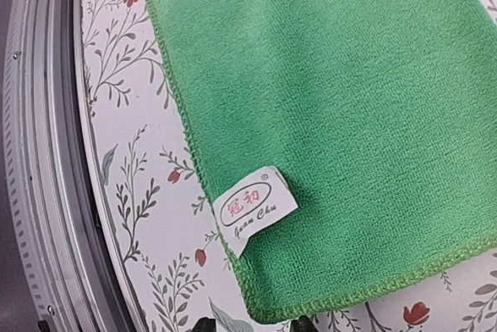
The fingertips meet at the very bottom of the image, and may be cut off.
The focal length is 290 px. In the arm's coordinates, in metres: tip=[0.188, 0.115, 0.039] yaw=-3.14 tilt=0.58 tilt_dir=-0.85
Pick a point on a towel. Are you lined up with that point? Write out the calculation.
Towel: pixel (372, 89)
Spot straight below the gripper: (275, 301)
Gap right in the image ≈ 0.041 m
Gap up in the image ≈ 0.087 m
Image right, in the arm's axes = (cos(yaw), sin(yaw)) = (cos(-3.14), sin(-3.14)) = (-1.000, -0.002)
Image up, in the arm's axes = (-sin(yaw), cos(yaw)) = (0.002, -1.000)
Move = gap right × image right + gap up × image up = 0.041 × (-1.000, -0.002) + 0.087 × (0.002, -1.000) = (-0.041, -0.087) m
Target = tip + move = (0.188, 0.115) + (-0.041, -0.087) = (0.147, 0.028) m
Distance to move = √((-0.041)² + (-0.087)²) = 0.096 m
Lined up (within 0.02 m)? 0.096 ≥ 0.02, so no
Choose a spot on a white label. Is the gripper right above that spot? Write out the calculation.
White label: pixel (259, 200)
Spot straight below the gripper: (275, 301)
Gap right in the image ≈ -0.004 m
Gap up in the image ≈ 0.044 m
Image right, in the arm's axes = (cos(yaw), sin(yaw)) = (cos(-3.14), sin(-3.14)) = (-1.000, -0.002)
Image up, in the arm's axes = (-sin(yaw), cos(yaw)) = (0.002, -1.000)
Move = gap right × image right + gap up × image up = -0.004 × (-1.000, -0.002) + 0.044 × (0.002, -1.000) = (0.004, -0.044) m
Target = tip + move = (0.188, 0.115) + (0.004, -0.044) = (0.192, 0.071) m
Distance to move = √(0.004² + (-0.044)²) = 0.044 m
Lined up (within 0.02 m)? 0.044 ≥ 0.02, so no
